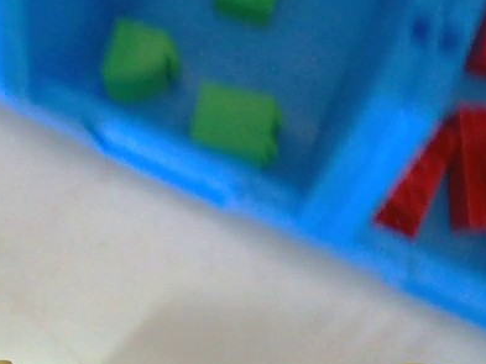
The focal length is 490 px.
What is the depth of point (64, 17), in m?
0.224
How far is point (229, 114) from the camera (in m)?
0.236
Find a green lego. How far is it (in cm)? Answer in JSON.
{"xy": [141, 68], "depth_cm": 24.1}
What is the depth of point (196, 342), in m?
0.250
